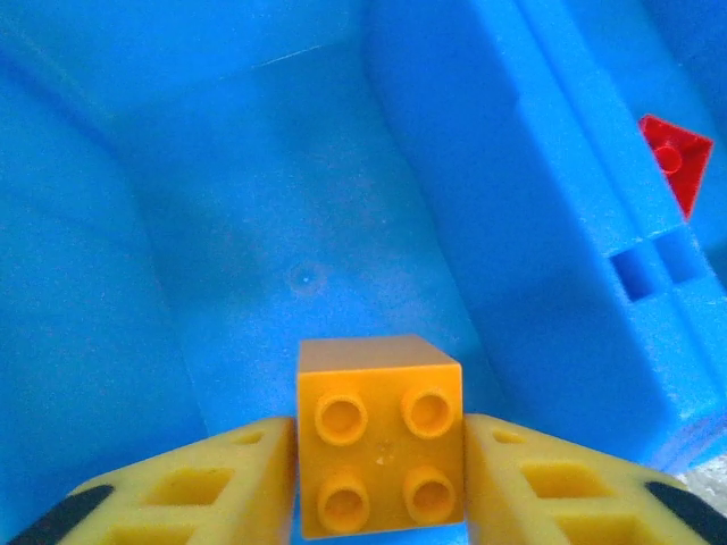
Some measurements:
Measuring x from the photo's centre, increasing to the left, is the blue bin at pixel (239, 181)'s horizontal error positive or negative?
Positive.
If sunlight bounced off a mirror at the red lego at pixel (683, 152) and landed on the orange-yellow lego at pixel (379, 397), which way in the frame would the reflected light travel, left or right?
Left.
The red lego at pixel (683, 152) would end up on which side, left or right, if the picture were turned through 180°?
Left.
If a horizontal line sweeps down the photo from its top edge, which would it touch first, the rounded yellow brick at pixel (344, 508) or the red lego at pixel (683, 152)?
The red lego.
